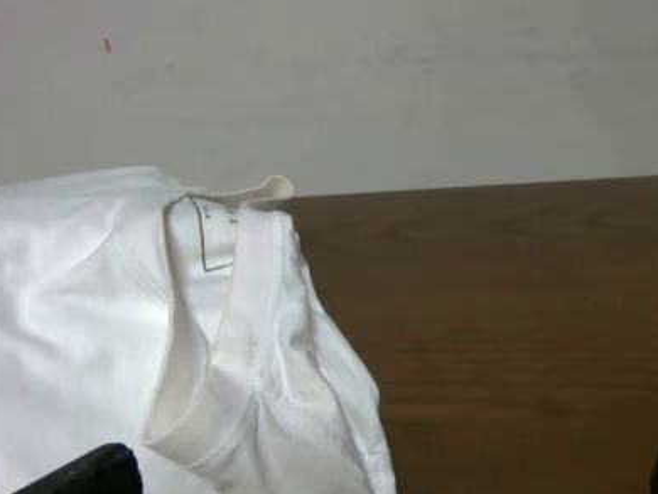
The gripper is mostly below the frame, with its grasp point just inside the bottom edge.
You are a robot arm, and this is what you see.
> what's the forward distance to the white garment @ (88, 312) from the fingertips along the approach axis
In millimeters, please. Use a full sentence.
Looking down the gripper's axis, the fingertips are behind the white garment @ (88, 312) by 102 millimeters.
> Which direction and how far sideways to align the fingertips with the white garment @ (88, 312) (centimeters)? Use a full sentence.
The TCP must translate sideways to align with the white garment @ (88, 312), by 11.3 centimeters left.
